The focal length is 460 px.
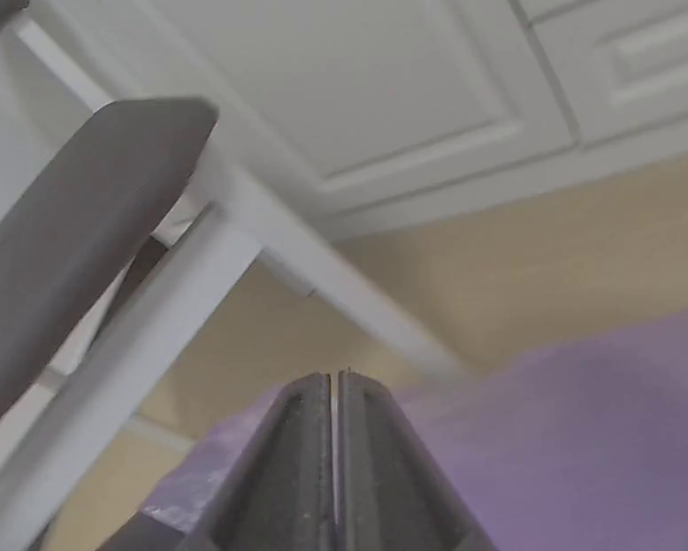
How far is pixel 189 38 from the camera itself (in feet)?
1.503

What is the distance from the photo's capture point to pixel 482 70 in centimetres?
42.6

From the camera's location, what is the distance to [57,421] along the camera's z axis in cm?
23.4

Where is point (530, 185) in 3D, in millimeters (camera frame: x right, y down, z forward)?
(247, -110, 577)

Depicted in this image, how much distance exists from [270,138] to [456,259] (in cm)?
30.2

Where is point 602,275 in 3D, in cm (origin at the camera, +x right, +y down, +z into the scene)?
(29.0, 1.2, 48.8)

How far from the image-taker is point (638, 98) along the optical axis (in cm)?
41.4

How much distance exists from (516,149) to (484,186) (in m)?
0.088

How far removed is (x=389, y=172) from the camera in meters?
0.595

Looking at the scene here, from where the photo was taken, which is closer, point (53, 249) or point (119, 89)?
point (53, 249)

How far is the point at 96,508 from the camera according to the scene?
31.59 inches

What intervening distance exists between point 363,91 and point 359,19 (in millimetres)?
94

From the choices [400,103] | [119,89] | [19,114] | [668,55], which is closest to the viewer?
[668,55]

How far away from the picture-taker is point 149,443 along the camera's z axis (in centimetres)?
81.2

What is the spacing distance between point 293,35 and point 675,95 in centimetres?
41.8

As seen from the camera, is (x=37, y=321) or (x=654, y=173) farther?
(x=654, y=173)

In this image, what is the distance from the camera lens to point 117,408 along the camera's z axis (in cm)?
25.2

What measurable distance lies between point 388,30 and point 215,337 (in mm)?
651

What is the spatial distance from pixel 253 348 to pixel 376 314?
48.9cm

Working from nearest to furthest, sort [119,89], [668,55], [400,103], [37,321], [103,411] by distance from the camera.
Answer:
1. [37,321]
2. [103,411]
3. [668,55]
4. [400,103]
5. [119,89]

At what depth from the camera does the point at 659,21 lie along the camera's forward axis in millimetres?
333

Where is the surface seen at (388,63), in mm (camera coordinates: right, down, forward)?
(49, -218, 441)

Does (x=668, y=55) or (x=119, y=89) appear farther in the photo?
(x=119, y=89)
